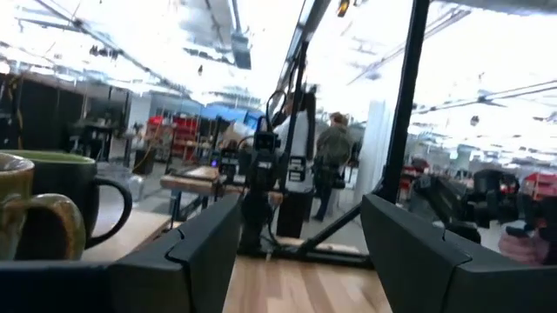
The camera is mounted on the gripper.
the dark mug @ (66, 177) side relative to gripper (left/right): Left.
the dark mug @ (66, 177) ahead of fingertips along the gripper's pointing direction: 14 centimetres.
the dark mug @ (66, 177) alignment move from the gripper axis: Left by 21 centimetres / down by 5 centimetres.
